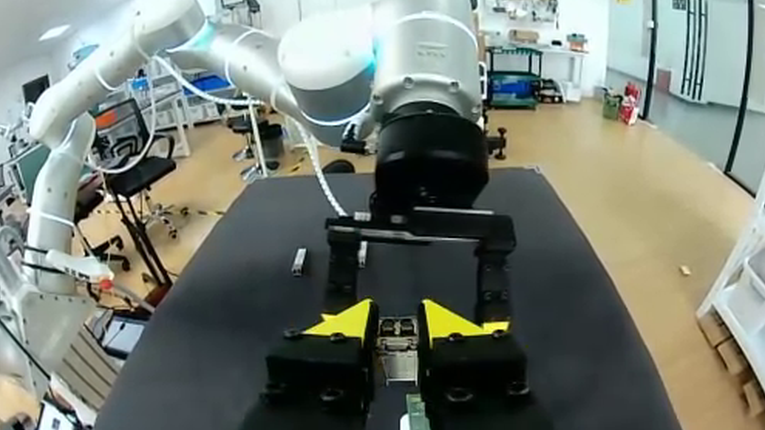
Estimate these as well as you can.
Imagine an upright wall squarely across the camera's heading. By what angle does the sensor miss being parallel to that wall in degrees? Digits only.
34
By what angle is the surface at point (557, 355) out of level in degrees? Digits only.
0
